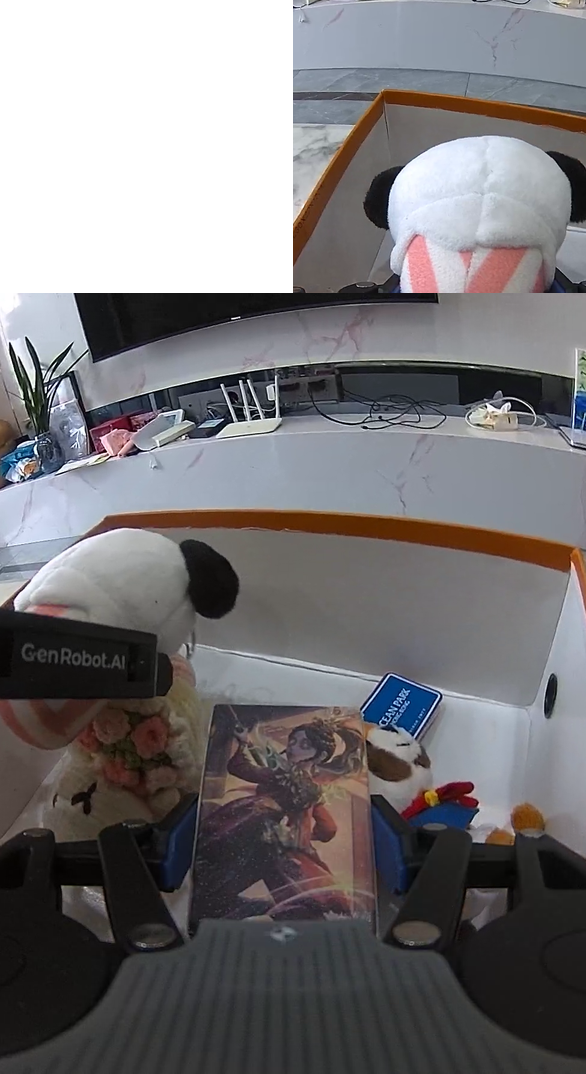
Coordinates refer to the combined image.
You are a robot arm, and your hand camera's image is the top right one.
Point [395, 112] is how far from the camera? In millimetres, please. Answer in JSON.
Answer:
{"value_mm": 228}
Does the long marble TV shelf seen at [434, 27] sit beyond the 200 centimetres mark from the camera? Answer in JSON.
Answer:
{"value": false}
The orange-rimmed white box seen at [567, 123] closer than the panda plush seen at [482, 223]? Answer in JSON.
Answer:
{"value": false}
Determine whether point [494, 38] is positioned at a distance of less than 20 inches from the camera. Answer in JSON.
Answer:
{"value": false}
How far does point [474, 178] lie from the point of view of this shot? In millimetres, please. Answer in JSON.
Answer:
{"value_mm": 111}
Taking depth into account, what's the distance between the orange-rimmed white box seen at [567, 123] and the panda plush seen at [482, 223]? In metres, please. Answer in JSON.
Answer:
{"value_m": 0.127}
